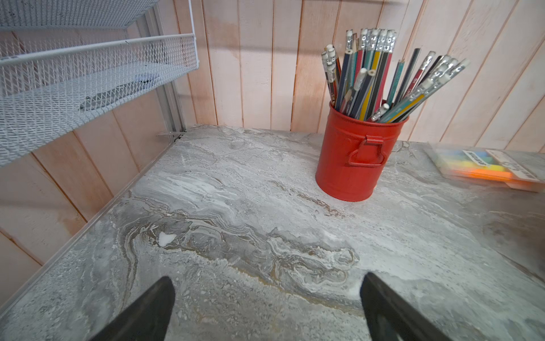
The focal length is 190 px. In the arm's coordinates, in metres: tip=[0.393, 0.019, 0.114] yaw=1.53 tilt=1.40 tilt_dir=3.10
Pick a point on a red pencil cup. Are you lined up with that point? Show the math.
Red pencil cup: pixel (358, 142)
Spot straight below the gripper: below the image
Error right in the image ≈ 0.113 m
Error up in the image ≈ 0.161 m
Image right, in the arm's axes = (cos(yaw), sin(yaw)) = (cos(1.53), sin(1.53)) = (0.041, 0.999)
Image up, in the arm's axes = (-sin(yaw), cos(yaw)) = (-0.999, 0.041)
Move = error right × image right + error up × image up = 0.113 × (0.041, 0.999) + 0.161 × (-0.999, 0.041) = (-0.156, 0.119) m
Goal = tip + move = (0.393, 0.019) + (-0.156, 0.119) = (0.237, 0.138) m
Length of the move = √((-0.156)² + 0.119²) = 0.196 m
Lined up (within 0.02 m)? 0.196 ≥ 0.02, so no
